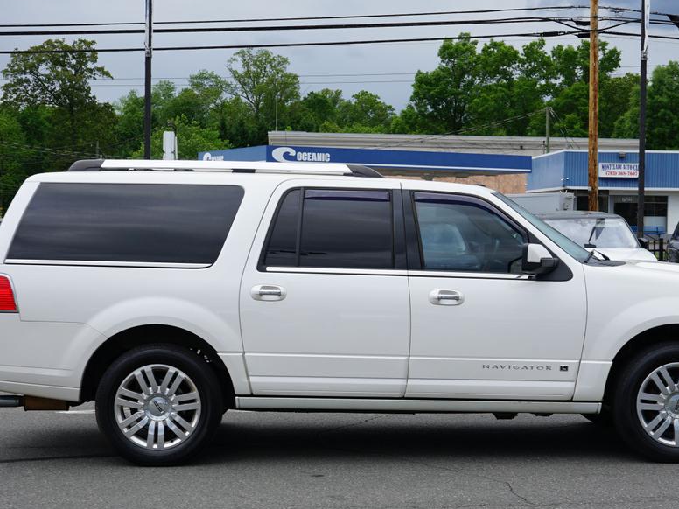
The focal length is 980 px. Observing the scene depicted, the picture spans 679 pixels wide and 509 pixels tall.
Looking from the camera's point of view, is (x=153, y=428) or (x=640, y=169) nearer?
(x=153, y=428)

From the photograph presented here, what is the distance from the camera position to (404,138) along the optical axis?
73.1 m

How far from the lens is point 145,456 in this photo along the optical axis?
255 inches

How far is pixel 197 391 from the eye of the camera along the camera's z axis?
6458 millimetres

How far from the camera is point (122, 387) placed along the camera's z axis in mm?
6466

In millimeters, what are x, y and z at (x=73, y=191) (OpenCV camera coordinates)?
(-1795, -429, 6739)

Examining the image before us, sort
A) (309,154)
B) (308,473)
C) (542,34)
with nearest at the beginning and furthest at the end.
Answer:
(308,473) < (542,34) < (309,154)

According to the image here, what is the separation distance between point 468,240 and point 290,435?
2.25m

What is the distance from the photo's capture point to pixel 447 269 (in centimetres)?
650

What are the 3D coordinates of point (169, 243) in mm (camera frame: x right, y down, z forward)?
(-1134, -72, 6610)

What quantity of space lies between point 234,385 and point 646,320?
9.00ft

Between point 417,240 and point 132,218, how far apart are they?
1.92 metres

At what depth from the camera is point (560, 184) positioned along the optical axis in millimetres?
50840

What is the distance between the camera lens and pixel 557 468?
6450 millimetres

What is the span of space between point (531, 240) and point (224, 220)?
207cm

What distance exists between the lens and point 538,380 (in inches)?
252

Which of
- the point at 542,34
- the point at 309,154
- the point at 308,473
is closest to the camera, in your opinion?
the point at 308,473

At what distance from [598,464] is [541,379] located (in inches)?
29.2

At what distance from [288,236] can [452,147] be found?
213 ft

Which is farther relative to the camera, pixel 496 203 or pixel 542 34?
pixel 542 34

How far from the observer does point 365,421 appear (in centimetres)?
820

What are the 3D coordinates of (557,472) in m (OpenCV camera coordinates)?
(1.42, 1.42, 6.33)

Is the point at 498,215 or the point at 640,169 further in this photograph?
the point at 640,169
